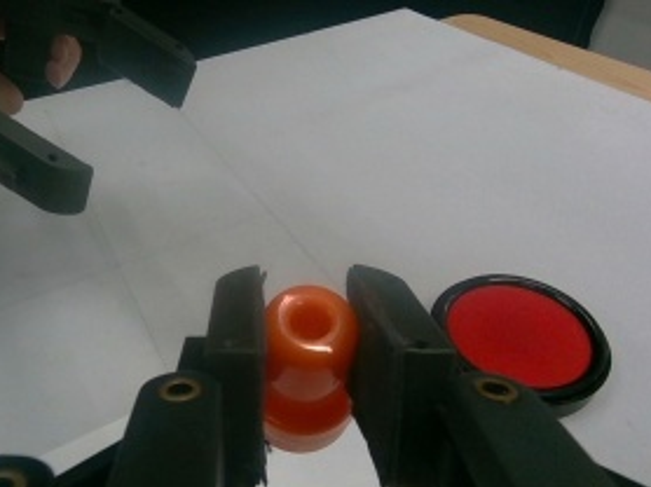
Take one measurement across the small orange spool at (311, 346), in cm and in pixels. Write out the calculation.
Physical size ≈ 3.2 cm
Edge pixels: (311, 286), (311, 450)
Apparent size = 450 - 286 = 164 px
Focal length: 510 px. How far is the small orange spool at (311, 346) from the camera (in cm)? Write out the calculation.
Distance from the camera = focal length * physical size / apparent size = 510 * 3.2 / 164 = 10.0 cm
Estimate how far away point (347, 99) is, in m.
0.400
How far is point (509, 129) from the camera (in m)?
0.352
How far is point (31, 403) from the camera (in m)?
0.215
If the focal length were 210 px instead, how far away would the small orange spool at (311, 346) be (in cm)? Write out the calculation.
Distance from the camera = focal length * physical size / apparent size = 210 * 3.2 / 164 = 4.1 cm
